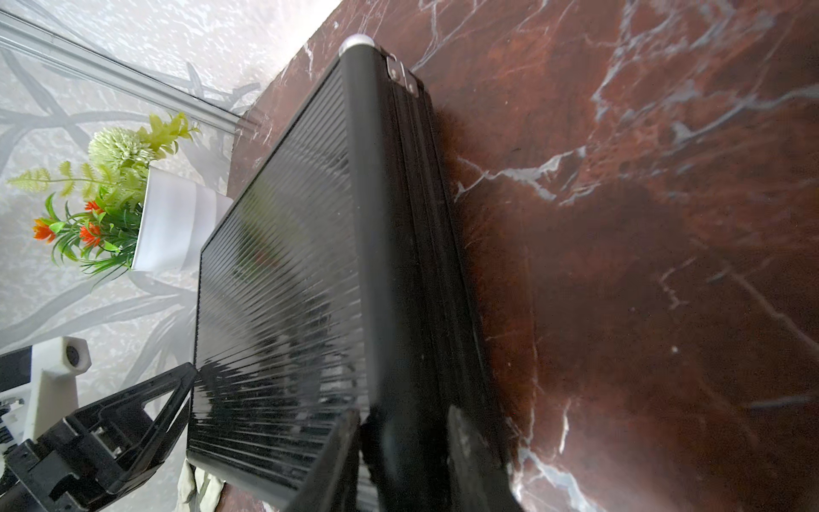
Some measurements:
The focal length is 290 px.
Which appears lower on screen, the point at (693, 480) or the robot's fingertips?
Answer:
The point at (693, 480).
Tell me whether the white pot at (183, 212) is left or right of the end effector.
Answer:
Left.
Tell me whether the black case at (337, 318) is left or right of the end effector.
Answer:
Left.
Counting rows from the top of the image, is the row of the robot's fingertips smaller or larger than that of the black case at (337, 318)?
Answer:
Larger.
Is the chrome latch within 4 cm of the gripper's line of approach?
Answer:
No.
